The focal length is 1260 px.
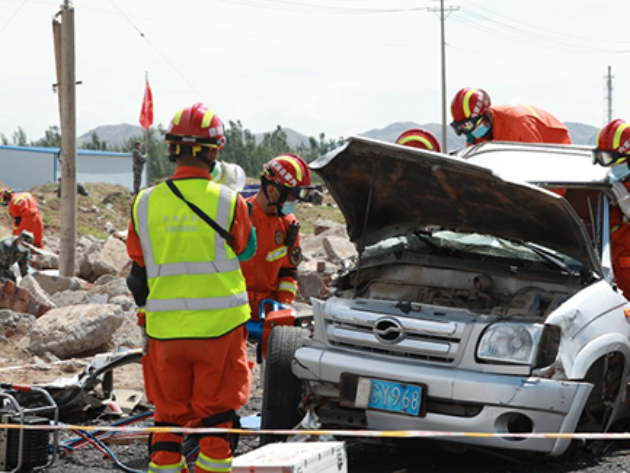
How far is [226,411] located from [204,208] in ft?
3.30

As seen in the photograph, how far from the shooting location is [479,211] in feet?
26.8

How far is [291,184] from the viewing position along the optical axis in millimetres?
8865

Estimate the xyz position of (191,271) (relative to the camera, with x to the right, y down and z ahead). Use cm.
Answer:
(-61, 17, 624)

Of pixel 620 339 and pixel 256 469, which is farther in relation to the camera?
pixel 620 339

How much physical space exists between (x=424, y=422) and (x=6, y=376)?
662cm

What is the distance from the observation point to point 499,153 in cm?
913

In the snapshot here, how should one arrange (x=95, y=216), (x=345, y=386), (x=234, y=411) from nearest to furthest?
(x=234, y=411) → (x=345, y=386) → (x=95, y=216)

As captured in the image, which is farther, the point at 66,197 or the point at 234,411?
the point at 66,197

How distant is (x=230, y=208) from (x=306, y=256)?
17821 millimetres

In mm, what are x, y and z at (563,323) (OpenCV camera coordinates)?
(1436, 504, 7261)

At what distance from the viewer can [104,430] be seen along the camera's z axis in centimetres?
745

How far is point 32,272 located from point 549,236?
42.3 feet

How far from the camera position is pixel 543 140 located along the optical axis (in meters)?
10.9

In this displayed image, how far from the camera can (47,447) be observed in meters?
8.09

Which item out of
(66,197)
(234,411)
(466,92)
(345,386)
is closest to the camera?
(234,411)

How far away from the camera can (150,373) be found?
6.38 m

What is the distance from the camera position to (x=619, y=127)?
8533mm

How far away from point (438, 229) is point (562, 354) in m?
1.60

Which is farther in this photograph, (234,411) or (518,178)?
(518,178)

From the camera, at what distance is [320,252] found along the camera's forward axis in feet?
83.8

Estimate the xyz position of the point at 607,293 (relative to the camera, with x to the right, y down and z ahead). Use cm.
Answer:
(182, 35, 782)

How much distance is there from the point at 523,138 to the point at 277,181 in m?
2.76
